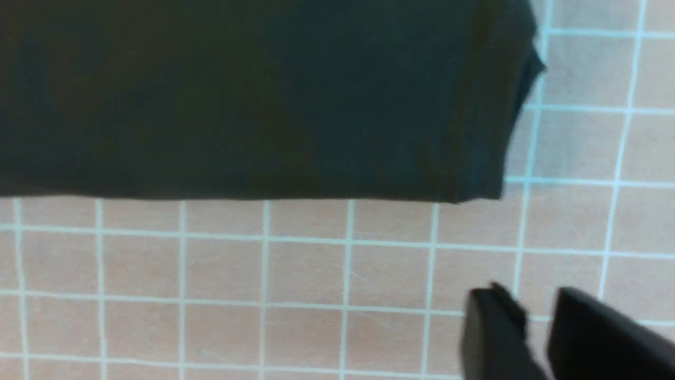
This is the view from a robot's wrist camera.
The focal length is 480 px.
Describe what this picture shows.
A dark piece of fabric lies on a pinkish-beige surface marked with a pale grid, with the dark tips of a gripper at the bottom right.
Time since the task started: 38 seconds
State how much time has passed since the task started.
38 seconds
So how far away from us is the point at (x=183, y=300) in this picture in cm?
27.4
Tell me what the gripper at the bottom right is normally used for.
Grasping and holding objects
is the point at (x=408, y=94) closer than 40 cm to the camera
Yes
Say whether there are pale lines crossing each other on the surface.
Yes, pale lines cross each other to form a grid.
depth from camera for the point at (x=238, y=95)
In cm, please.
25.2
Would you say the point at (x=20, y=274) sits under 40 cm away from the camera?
Yes
